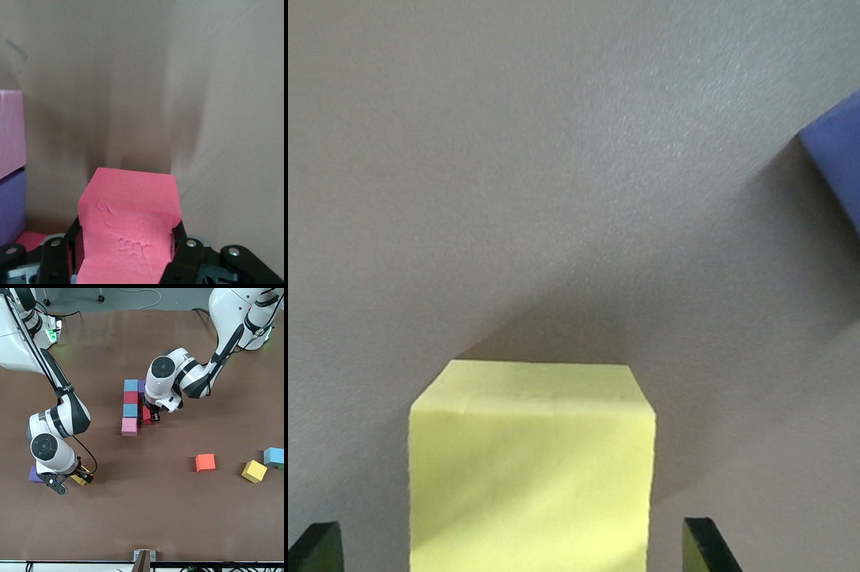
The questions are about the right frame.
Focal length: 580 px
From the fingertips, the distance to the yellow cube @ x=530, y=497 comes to 2.3 centimetres.
